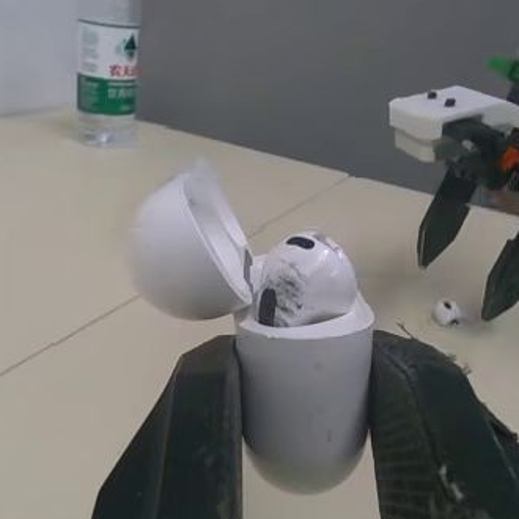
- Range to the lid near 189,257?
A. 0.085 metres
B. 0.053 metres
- A.
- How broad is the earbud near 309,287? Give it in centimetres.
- 1.3 centimetres
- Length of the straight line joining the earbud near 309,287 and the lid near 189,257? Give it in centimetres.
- 1.7 centimetres
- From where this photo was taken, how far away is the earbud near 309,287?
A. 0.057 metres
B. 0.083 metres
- B.
